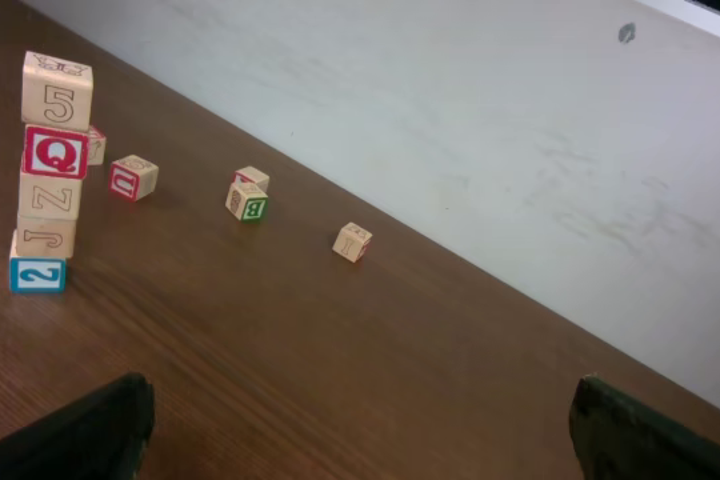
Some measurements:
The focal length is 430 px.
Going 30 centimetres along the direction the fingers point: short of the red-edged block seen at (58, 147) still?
No.
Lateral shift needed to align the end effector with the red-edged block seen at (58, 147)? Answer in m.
0.173 metres left, more or less.
